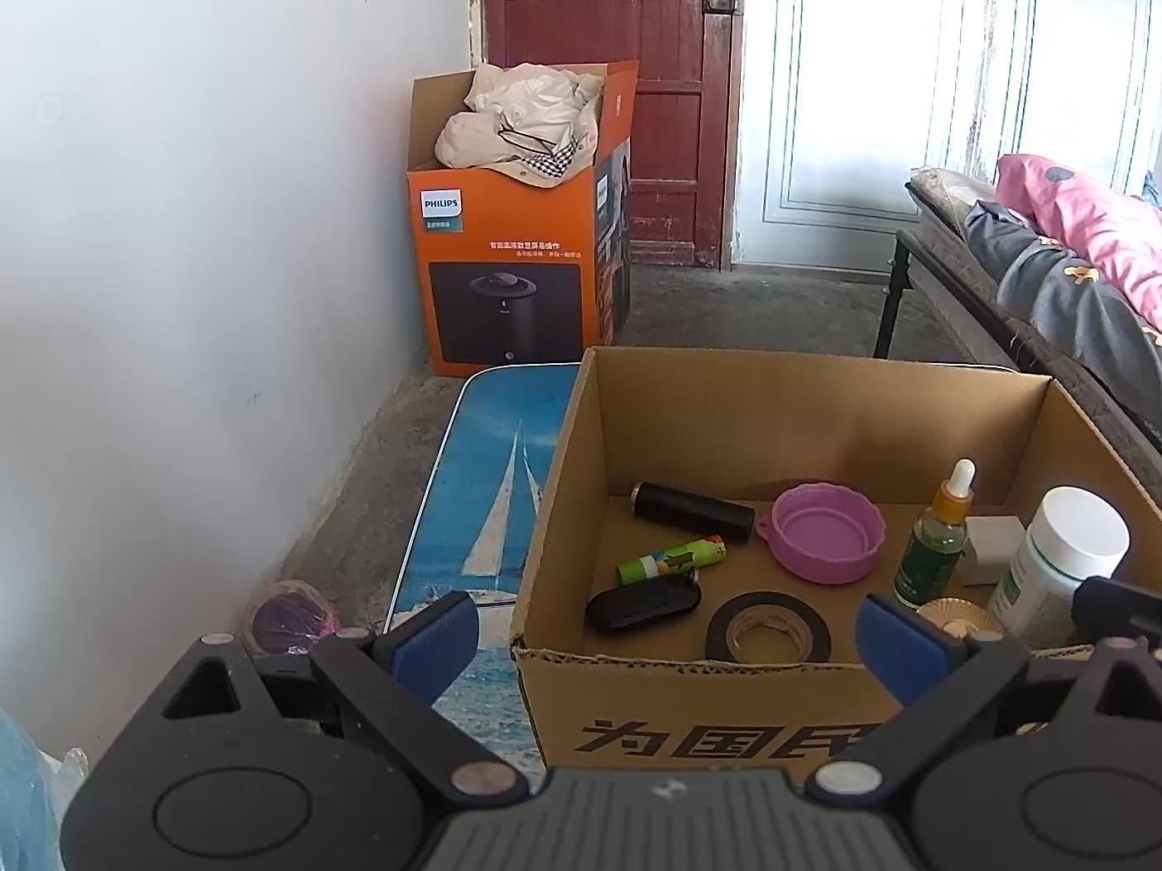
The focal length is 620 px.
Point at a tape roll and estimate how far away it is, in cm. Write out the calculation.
Position in the image: (784, 612)
Edges: (708, 626), (827, 626)
Apparent size = 827 - 708 = 119 px
Real size: about 6.5 cm
Distance from the camera = focal length * real size / apparent size = 620 * 6.5 / 119 = 33.9 cm
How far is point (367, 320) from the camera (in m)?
1.245
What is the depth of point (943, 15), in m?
1.532
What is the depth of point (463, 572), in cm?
36.7
